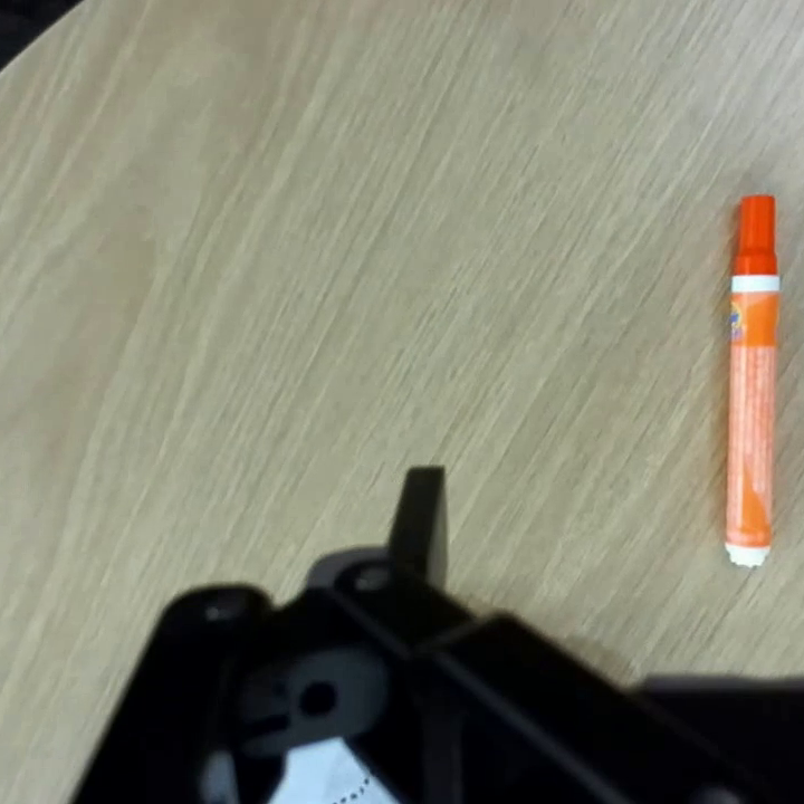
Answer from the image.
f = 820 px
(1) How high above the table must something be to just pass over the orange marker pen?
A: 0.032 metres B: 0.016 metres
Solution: B: 0.016 metres
